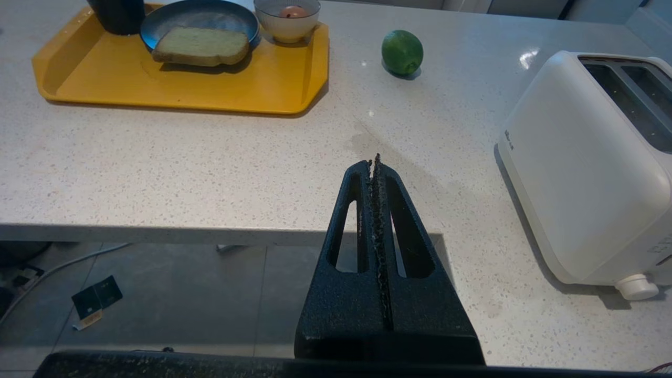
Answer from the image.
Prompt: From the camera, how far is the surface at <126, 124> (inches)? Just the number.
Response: 18.1

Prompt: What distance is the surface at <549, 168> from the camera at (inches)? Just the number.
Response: 14.2

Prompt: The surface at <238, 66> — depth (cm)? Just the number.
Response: 56.2

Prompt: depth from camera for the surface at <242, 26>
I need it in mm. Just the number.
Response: 613

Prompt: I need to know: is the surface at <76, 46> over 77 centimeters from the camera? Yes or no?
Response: no

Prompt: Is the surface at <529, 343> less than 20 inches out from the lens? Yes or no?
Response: yes

